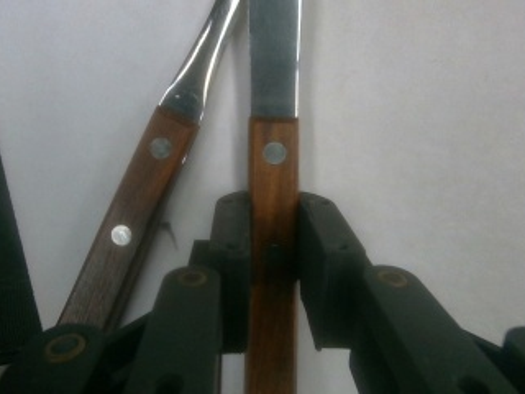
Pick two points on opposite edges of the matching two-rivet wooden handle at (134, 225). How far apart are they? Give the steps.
Physical size: about 1.4 cm
Endpoints: (107, 213), (153, 233)
Apparent size = sqrt((153 - 107)^2 + (233 - 213)^2) = 50 px
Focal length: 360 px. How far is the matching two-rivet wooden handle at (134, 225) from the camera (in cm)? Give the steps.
Distance from the camera = focal length * physical size / apparent size = 360 * 1.4 / 50 = 10.1 cm
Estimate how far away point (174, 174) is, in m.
0.10
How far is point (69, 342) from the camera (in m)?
0.06
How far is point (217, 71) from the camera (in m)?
0.11
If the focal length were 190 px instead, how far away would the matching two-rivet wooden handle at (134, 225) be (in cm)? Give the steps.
Distance from the camera = focal length * physical size / apparent size = 190 * 1.4 / 50 = 5.3 cm
